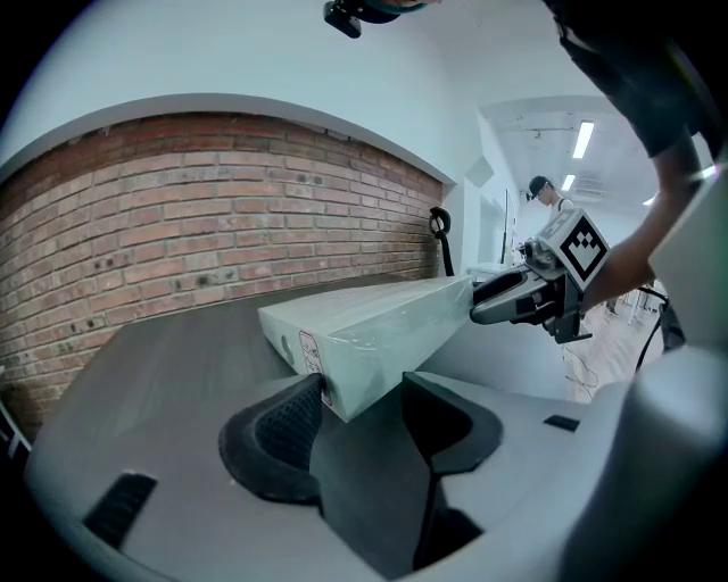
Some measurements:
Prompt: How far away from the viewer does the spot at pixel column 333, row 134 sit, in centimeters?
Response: Somewhere near 60.1 centimeters.

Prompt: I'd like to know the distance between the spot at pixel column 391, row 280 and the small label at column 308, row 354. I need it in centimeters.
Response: Roughly 73.0 centimeters in a straight line.

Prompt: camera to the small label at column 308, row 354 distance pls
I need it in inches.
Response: The camera is 4.5 inches from the small label at column 308, row 354.

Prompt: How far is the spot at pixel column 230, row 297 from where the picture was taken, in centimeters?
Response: Somewhere near 51.9 centimeters.

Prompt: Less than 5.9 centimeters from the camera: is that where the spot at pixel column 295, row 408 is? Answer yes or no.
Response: No

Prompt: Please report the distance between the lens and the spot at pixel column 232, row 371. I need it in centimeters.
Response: It's roughly 21.5 centimeters from the lens.

